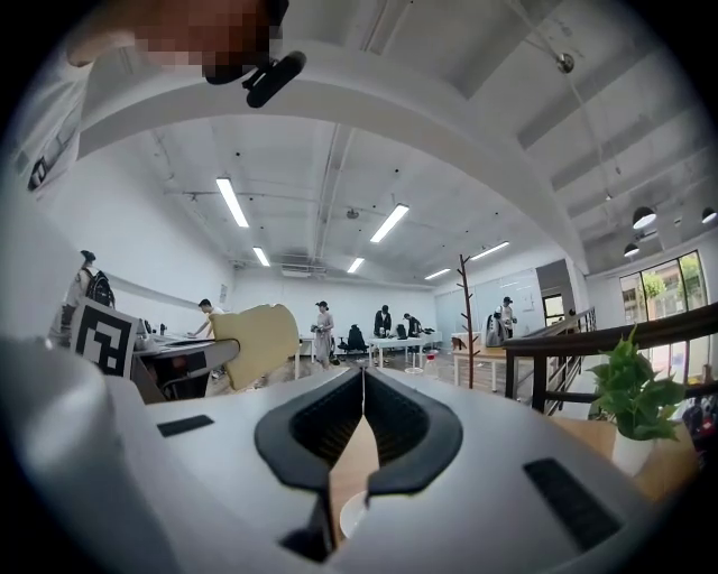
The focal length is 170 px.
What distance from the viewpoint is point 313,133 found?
6.002 ft

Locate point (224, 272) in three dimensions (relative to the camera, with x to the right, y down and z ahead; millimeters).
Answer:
(-4519, -408, 4704)

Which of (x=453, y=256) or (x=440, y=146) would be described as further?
(x=453, y=256)

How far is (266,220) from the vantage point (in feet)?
11.798

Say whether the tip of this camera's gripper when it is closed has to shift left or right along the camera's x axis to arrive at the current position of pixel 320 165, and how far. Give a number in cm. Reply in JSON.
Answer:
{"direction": "left", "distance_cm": 66.6}

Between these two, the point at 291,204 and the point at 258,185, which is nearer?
the point at 258,185

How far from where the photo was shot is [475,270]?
5.624 metres

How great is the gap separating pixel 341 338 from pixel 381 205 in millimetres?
4700

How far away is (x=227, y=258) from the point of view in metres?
4.781

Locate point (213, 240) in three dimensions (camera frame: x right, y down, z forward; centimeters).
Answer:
(-423.6, -128.4, 386.0)

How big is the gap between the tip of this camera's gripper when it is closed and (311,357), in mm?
6162

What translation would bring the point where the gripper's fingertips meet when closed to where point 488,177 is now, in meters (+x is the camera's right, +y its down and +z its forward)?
(1.014, -0.912, 0.925)

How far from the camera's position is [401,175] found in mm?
2781

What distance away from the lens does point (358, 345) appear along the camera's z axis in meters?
6.156

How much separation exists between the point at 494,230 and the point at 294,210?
5.648m

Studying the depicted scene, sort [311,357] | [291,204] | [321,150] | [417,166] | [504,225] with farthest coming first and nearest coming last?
[311,357]
[504,225]
[291,204]
[417,166]
[321,150]

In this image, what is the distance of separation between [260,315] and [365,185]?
11.234 feet

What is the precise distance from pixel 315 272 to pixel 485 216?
5595 mm

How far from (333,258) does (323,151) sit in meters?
4.236

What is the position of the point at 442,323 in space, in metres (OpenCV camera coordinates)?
(3.331, 1.580, 6.566)

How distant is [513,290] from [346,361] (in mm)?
5701

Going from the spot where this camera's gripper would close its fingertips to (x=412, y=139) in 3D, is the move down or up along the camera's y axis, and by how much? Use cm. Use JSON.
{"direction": "up", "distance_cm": 94.9}

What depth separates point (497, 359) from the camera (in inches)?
51.72

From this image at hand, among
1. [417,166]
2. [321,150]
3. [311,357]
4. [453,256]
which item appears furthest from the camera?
[453,256]

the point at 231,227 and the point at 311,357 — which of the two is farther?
the point at 311,357

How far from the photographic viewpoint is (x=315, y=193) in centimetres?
300.4

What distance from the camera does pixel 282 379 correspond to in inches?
125.95
